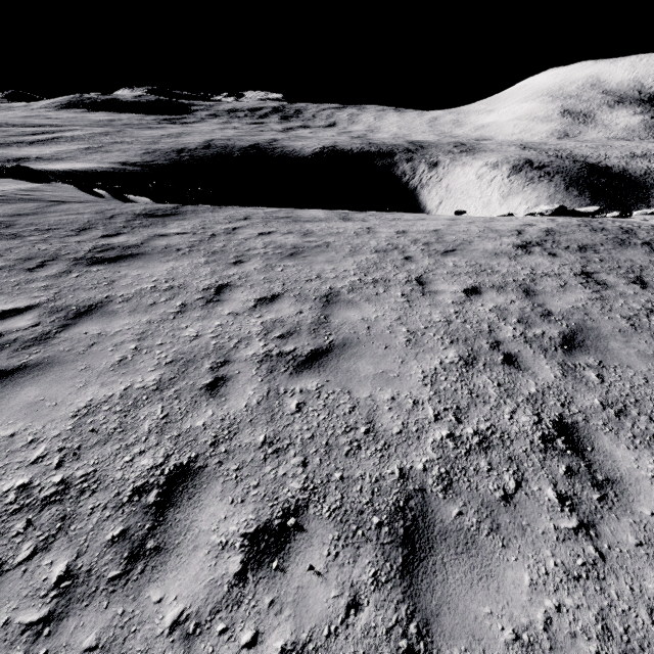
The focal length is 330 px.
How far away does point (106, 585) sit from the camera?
2346 millimetres

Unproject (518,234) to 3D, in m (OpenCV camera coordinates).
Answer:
(6.05, -2.92, 10.32)

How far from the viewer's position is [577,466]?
3297mm

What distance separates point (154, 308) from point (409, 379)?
4403 mm

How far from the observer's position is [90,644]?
2.08 m

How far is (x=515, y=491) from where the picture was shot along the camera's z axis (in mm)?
3055

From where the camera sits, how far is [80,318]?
530 cm

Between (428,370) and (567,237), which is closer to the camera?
(428,370)

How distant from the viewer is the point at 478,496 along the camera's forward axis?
9.84 ft

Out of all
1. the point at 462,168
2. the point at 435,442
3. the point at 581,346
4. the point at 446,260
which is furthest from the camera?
the point at 462,168

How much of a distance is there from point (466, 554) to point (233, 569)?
181 centimetres

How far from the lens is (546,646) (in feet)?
7.06

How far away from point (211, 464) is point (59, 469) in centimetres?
139

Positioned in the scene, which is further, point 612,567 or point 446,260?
point 446,260

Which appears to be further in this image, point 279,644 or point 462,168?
point 462,168

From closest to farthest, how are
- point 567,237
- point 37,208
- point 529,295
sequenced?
1. point 529,295
2. point 567,237
3. point 37,208

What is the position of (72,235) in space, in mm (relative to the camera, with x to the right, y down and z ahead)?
(-6792, -2436, 8711)

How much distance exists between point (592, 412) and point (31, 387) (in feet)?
22.2

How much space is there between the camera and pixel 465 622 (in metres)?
2.24

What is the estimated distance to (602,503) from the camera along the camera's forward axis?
2982mm

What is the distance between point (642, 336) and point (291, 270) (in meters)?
6.44

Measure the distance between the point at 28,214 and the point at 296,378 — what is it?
1169cm

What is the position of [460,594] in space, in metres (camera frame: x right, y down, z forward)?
(0.97, 1.94, 2.37)
